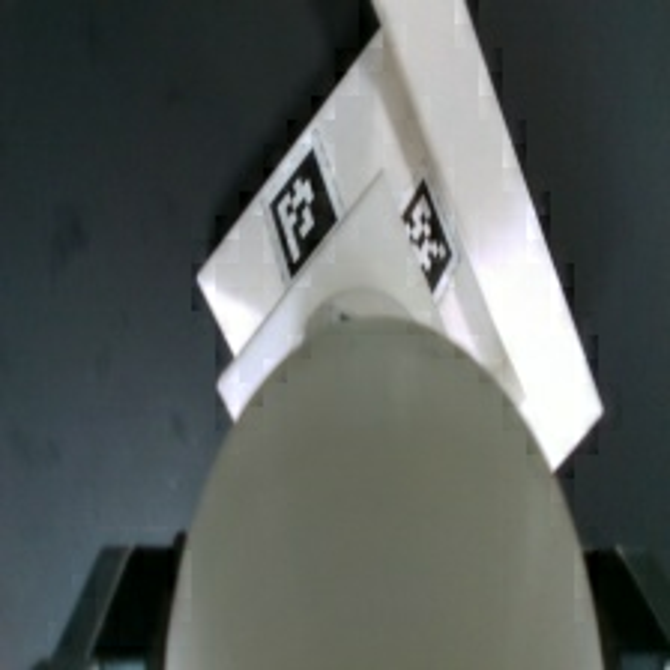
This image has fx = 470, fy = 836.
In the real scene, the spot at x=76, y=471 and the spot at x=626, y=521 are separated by 0.24 m, point to point.
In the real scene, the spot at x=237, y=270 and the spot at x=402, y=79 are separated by 0.07 m, point to point.
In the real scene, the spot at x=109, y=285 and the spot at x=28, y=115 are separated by 0.05 m, point to point.
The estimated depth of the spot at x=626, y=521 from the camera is 0.21 m.
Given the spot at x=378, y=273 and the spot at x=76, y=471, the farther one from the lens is the spot at x=76, y=471.
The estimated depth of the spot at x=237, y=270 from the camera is 0.18 m.
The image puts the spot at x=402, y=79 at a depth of 0.17 m.
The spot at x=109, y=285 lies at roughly 0.19 m from the camera.
